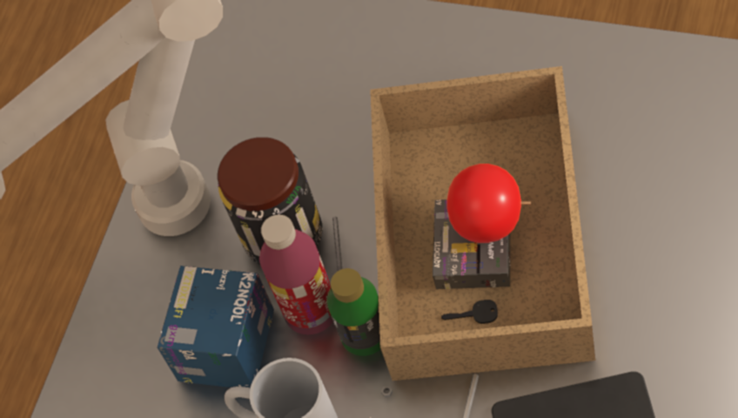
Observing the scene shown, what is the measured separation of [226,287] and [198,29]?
266 mm

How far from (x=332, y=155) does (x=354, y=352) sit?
0.242 meters

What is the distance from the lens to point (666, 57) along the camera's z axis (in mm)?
1763

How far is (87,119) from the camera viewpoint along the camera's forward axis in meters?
2.757

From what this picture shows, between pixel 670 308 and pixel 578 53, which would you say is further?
pixel 578 53

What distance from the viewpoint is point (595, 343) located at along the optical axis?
63.11 inches

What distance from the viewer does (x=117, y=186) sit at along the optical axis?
2.677 metres

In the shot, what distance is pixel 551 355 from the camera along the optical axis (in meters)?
1.582

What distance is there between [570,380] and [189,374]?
377 mm

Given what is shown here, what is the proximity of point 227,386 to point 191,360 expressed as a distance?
0.058 meters

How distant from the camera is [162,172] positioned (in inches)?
65.20

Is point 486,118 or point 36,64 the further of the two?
point 36,64

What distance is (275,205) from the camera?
1605 mm

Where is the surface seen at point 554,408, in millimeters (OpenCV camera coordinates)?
(177, 191, 1566)

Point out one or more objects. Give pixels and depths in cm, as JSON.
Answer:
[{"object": "jar", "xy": [265, 191], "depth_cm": 160.1}]

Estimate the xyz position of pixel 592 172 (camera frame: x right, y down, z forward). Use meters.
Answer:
(0.232, -0.038, 1.703)

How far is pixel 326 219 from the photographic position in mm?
1726
